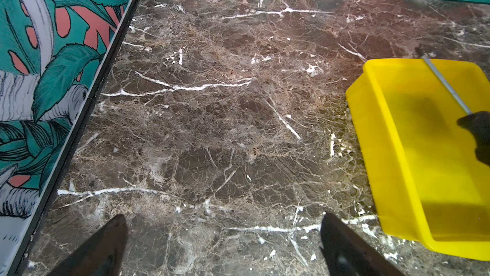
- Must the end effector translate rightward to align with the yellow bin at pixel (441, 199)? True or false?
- True.
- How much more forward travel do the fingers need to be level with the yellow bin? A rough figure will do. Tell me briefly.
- The yellow bin: 14 cm.
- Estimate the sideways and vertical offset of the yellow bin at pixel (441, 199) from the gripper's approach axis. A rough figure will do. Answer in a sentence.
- The gripper should go 32 cm right and 15 cm down.
